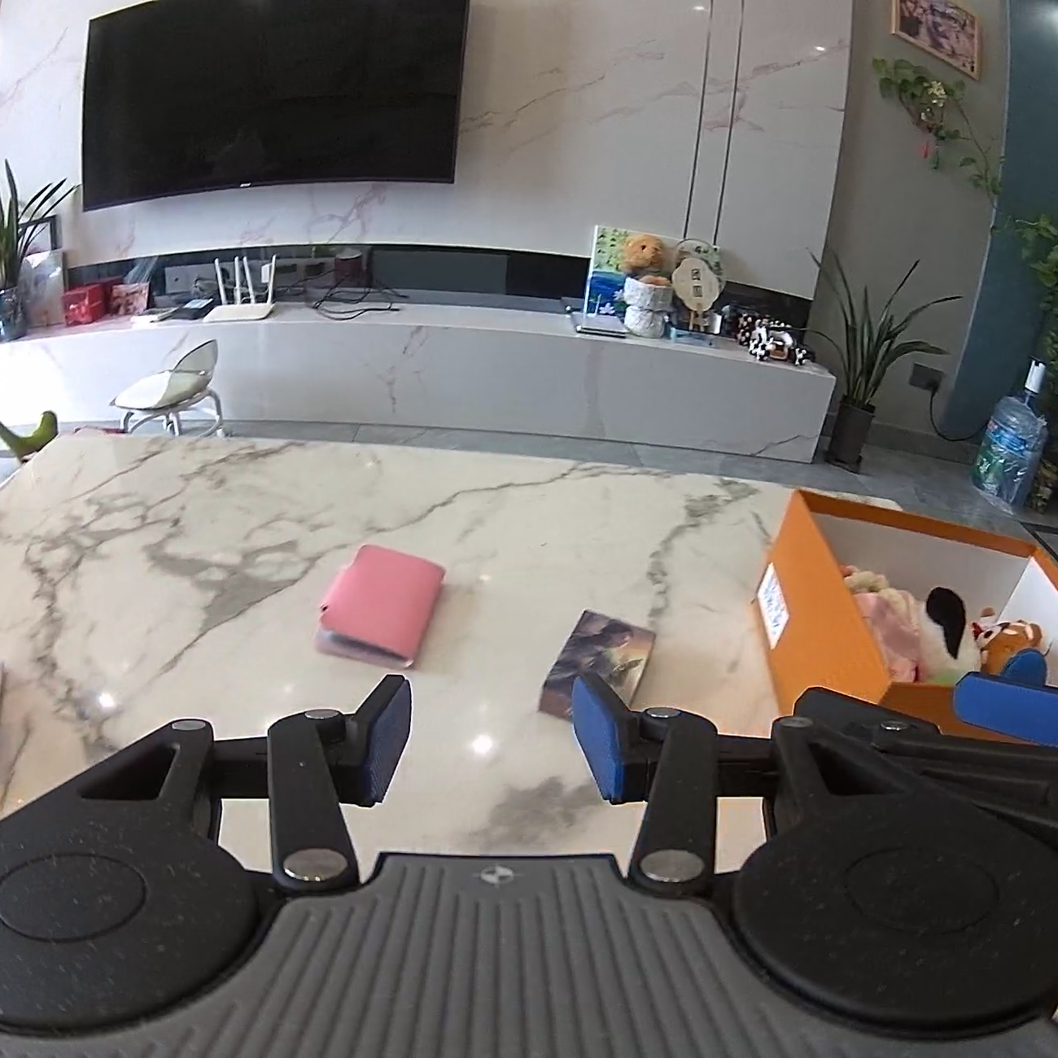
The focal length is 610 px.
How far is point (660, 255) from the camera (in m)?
1.566
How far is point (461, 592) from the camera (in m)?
0.480
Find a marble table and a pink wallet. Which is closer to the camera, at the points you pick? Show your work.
Marble table: at (248, 521), depth ≈ 53.7 cm
Pink wallet: at (382, 606), depth ≈ 42.6 cm
Depths: 42.6 < 53.7
Closer to the camera: pink wallet
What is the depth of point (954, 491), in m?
1.755
